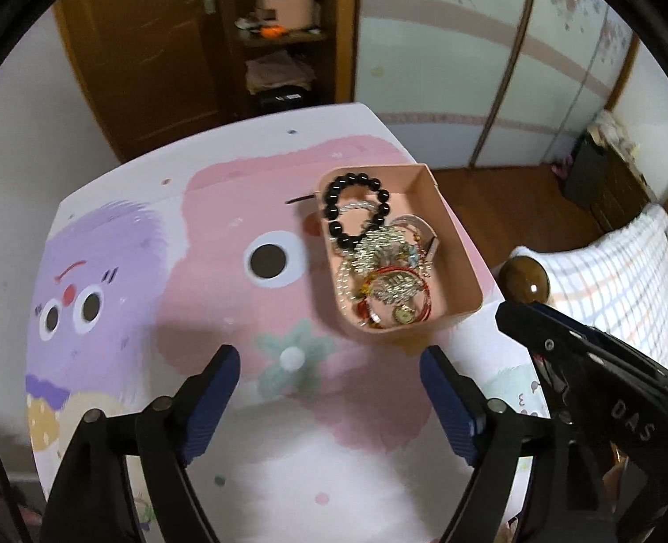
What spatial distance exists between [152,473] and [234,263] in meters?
0.25

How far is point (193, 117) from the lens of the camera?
1.27 m

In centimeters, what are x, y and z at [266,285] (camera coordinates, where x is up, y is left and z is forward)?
(-1.4, 6.7, 26.5)

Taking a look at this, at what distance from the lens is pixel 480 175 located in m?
1.36

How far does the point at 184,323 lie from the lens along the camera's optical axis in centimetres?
24.2

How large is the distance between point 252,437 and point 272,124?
1.480ft

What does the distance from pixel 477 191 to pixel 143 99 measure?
6.352 ft

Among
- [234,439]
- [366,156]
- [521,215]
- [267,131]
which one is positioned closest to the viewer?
[234,439]

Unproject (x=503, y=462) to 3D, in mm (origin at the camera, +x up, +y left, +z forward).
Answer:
(-50, -45, 48)

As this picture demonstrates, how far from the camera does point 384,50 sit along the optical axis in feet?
2.31

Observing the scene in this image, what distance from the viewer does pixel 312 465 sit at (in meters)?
0.18

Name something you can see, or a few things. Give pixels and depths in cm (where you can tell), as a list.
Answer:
- red cord bracelet (399, 296)
- wooden bedpost knob (525, 281): 38.4 cm
- black bead bracelet (356, 211)
- pink open box (461, 261): 23.7 cm
- table (222, 252): 28.3 cm
- checked bedcover (616, 265)

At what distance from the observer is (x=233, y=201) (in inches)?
12.63

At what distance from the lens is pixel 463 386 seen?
3.17 inches

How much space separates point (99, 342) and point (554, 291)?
2.428 ft

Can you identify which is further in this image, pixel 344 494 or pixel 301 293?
pixel 301 293

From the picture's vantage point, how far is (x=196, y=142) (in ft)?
1.28

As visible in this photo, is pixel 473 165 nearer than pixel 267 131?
No
